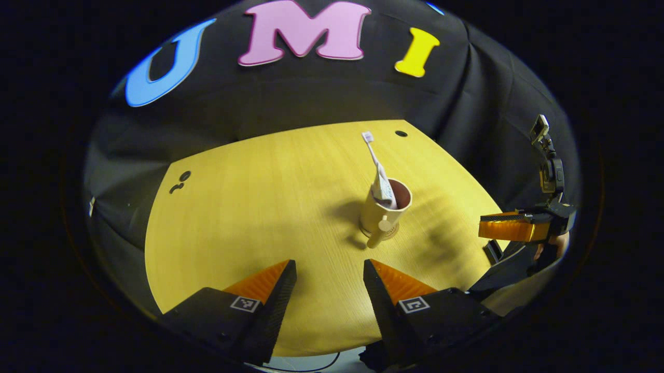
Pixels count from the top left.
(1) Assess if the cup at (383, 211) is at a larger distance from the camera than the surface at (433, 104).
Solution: No.
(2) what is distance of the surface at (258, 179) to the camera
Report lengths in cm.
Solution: 42 centimetres.
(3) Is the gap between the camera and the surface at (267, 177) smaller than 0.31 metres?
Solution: No.
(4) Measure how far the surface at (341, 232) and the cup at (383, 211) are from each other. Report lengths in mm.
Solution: 122 millimetres.
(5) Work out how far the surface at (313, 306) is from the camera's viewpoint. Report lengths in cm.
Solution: 22 centimetres.
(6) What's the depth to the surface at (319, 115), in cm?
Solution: 56 centimetres.
